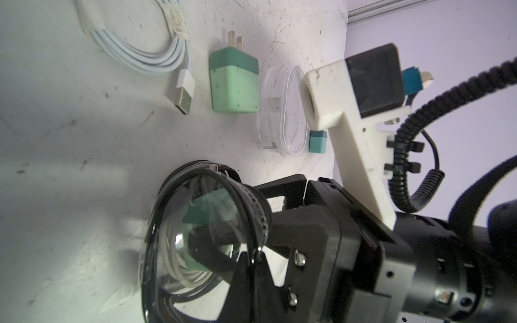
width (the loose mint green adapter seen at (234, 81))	1.7 in
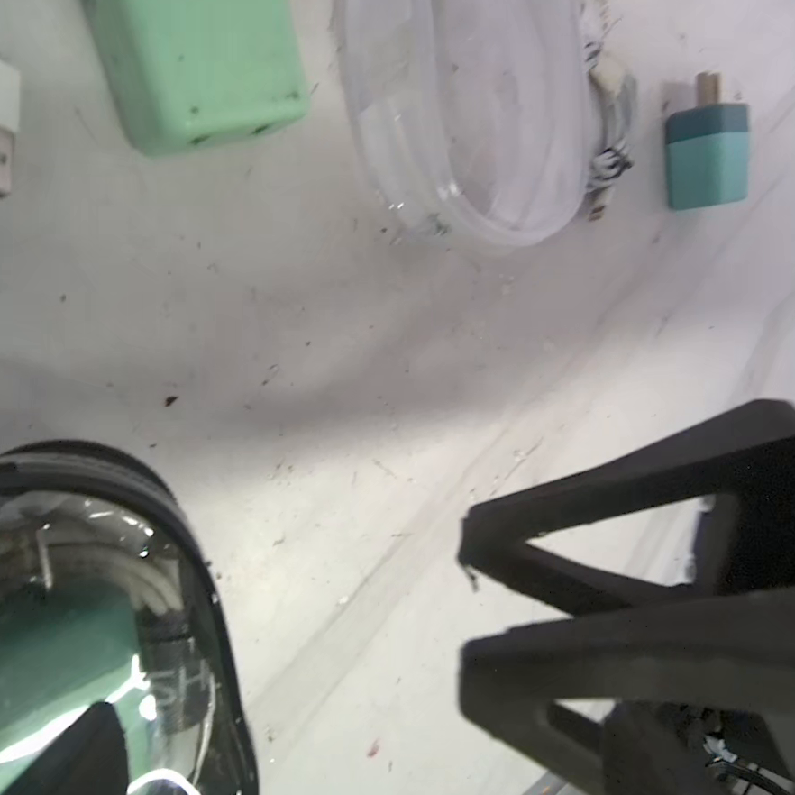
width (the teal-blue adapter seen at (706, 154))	1.7 in
